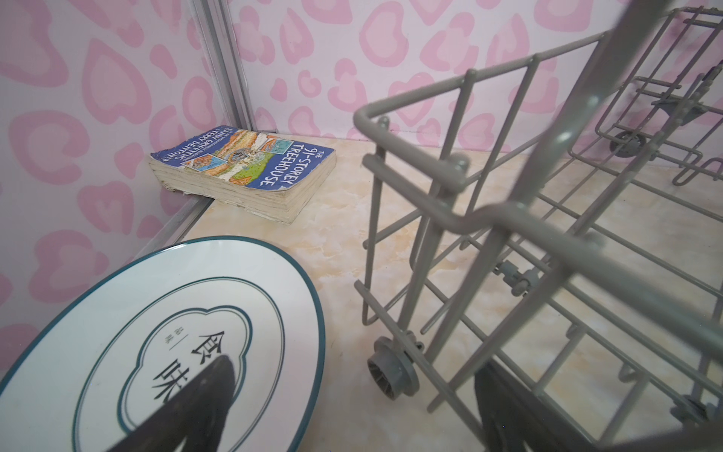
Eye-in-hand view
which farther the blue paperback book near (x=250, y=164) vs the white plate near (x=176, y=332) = The blue paperback book.
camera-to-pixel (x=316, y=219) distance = 29 cm.
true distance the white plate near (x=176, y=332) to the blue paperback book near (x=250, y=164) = 19 cm.
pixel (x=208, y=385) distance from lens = 8 cm.
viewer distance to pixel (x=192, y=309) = 21 cm.
